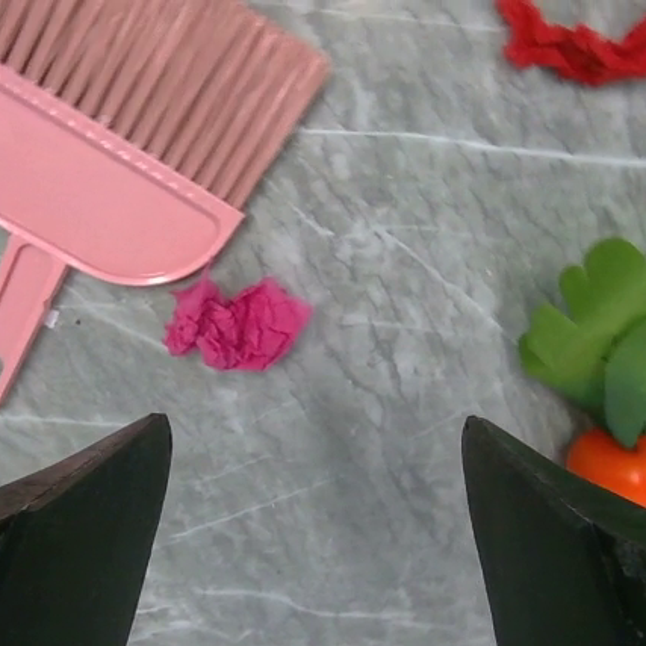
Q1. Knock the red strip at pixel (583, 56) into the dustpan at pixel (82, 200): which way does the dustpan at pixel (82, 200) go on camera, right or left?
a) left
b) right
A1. a

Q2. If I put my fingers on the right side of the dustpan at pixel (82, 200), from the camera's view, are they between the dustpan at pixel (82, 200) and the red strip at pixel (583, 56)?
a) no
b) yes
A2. b

